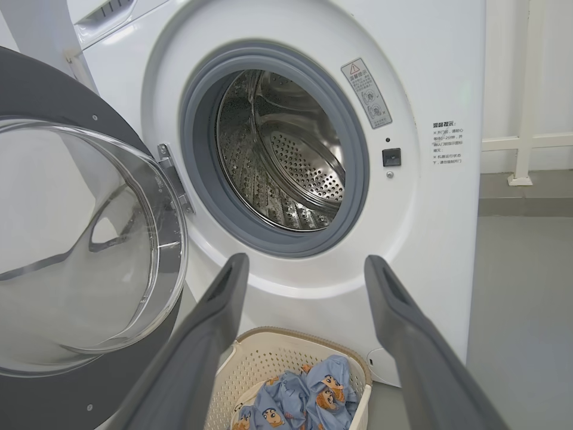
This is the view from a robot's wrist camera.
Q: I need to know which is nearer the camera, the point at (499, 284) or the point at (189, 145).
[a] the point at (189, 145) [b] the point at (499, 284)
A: [a]
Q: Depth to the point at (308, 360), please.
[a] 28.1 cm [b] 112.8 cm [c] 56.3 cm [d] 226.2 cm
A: [c]
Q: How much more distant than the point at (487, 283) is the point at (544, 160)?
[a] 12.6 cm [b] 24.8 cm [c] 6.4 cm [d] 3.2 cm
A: [b]
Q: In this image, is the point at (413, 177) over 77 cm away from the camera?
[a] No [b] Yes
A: [a]
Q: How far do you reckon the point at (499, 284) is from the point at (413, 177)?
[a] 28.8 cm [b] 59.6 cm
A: [b]
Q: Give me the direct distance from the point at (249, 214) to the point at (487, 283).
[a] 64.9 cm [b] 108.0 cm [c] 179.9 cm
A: [a]
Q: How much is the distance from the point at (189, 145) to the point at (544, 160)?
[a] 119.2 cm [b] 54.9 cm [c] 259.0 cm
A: [a]
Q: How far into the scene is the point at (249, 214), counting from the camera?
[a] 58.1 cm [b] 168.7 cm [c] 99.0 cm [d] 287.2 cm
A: [a]
